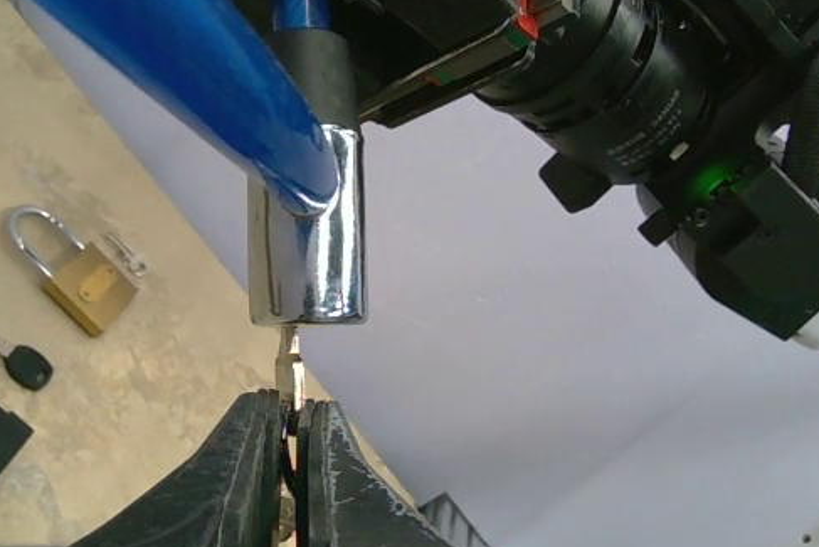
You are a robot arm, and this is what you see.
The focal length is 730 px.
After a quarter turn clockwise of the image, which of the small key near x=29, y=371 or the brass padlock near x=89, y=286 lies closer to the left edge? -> the small key
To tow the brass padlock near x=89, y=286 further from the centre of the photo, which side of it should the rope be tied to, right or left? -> left
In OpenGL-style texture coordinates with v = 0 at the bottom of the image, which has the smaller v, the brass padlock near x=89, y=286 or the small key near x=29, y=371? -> the small key
